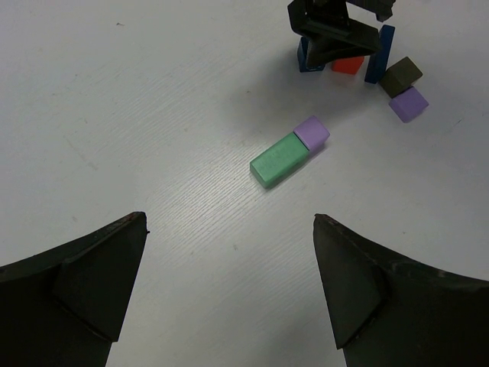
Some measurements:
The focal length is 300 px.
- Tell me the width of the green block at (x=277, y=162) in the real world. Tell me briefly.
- Maybe 3.5 cm.
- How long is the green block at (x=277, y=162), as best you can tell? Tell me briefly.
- It's about 6.3 cm long.
